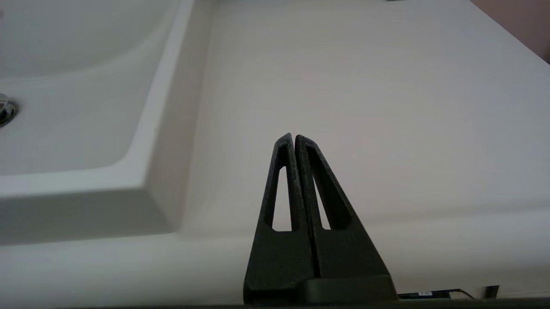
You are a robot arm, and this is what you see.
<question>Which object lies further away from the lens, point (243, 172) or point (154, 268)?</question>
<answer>Point (243, 172) is further away.</answer>
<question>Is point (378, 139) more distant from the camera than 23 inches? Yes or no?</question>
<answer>No.</answer>
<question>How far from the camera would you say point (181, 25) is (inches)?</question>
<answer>Its depth is about 10.0 inches.</answer>
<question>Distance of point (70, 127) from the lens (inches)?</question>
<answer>Roughly 12.2 inches.</answer>
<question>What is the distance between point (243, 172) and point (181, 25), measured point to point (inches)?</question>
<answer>Straight line: 5.9 inches.</answer>
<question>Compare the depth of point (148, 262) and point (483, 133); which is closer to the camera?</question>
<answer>Point (148, 262), by the look of it.</answer>
